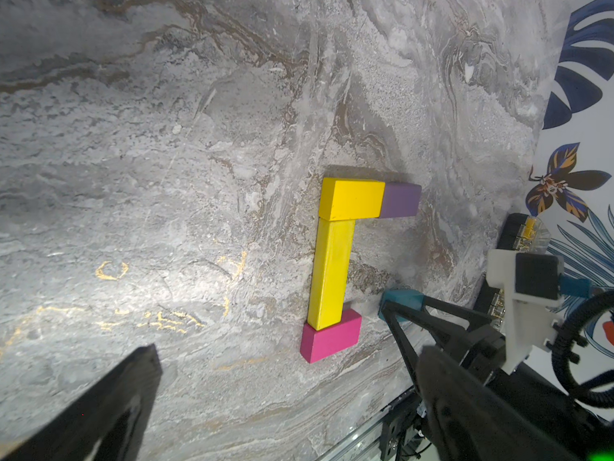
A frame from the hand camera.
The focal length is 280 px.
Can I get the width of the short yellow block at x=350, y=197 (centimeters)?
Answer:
3 centimetres
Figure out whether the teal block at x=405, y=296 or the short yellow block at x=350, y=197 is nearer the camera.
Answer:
the short yellow block
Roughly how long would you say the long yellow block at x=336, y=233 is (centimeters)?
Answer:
9 centimetres
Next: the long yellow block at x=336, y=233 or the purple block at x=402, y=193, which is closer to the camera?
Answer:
the long yellow block
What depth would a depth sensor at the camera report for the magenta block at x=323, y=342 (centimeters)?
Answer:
24 centimetres
